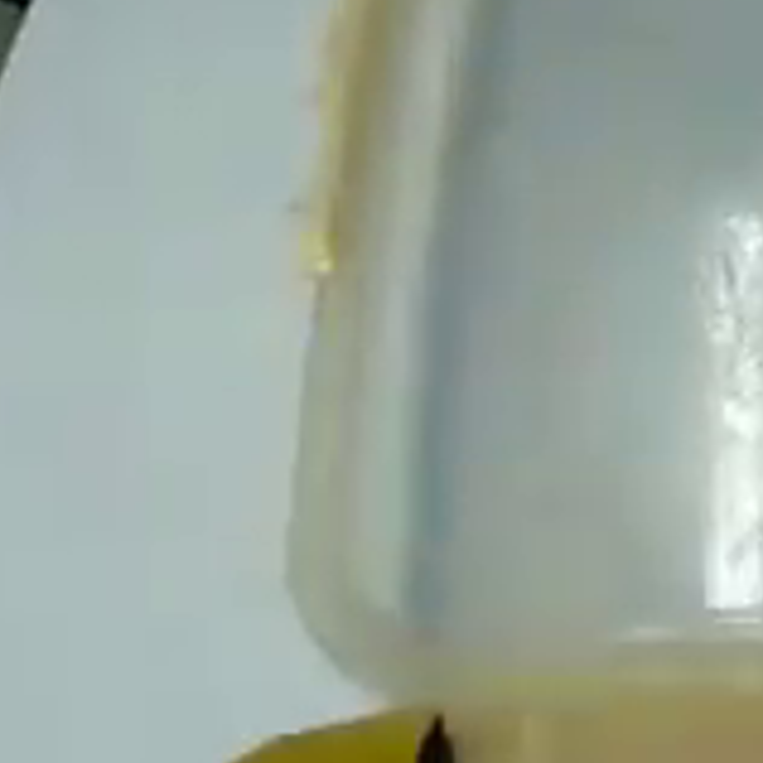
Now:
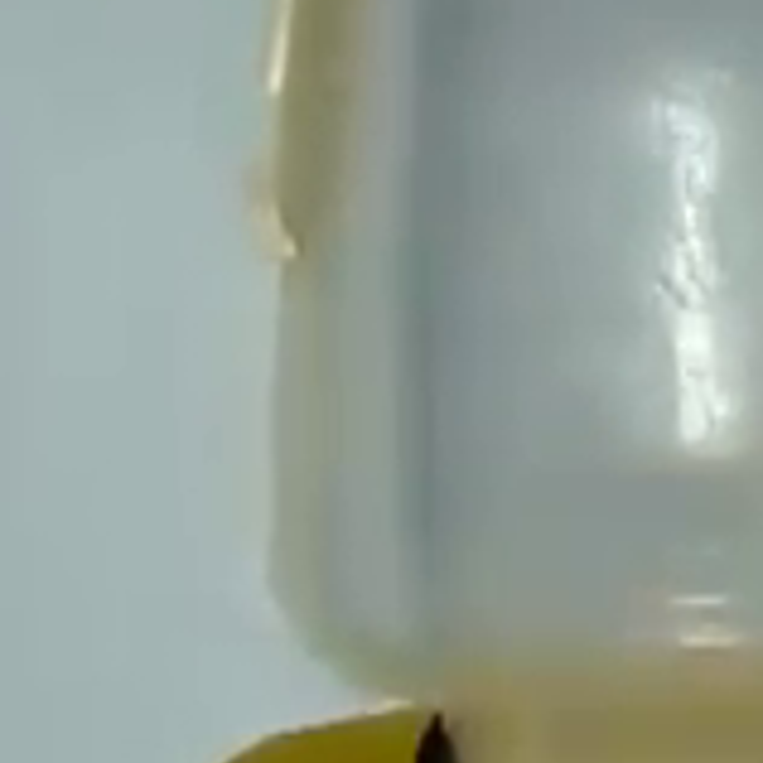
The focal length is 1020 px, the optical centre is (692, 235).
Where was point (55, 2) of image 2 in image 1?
out of view
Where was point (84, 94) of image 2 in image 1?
out of view
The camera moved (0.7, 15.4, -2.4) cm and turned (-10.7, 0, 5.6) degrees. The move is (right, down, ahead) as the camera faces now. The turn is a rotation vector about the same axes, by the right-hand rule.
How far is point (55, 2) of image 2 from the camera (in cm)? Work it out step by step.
Same point in image 1: out of view, so can't triangulate
Depth ~ 21.8 cm
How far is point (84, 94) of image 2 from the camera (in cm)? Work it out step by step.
Same point in image 1: out of view, so can't triangulate
Depth ~ 21.1 cm
